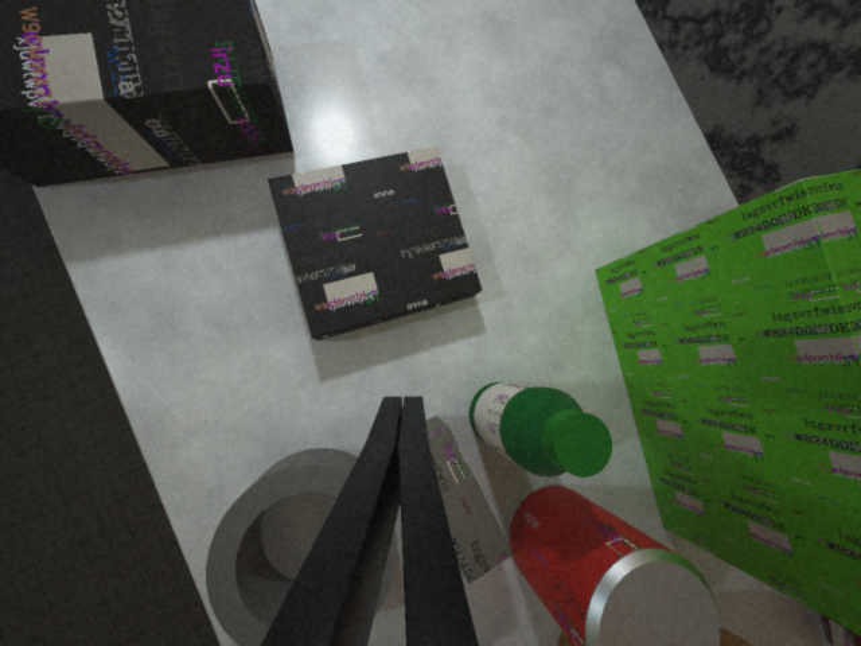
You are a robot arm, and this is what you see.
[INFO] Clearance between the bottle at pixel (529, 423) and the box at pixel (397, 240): 7.0 centimetres
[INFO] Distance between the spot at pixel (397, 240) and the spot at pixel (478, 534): 20.4 centimetres
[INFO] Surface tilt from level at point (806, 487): 90 degrees
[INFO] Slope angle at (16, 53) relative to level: 0 degrees
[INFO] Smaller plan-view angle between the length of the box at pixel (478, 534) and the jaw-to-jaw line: 64 degrees
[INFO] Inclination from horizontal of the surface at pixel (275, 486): 0 degrees
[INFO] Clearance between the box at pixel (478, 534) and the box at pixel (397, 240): 8.1 centimetres
